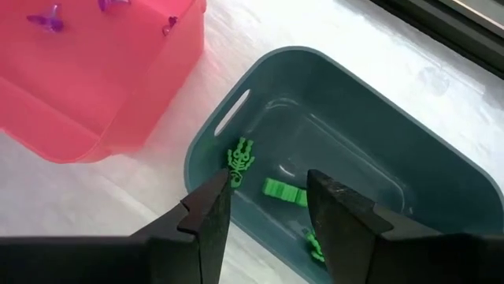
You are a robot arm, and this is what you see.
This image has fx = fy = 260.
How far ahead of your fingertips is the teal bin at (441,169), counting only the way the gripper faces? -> Looks like 3.3 centimetres.
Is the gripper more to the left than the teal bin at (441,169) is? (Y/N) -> Y
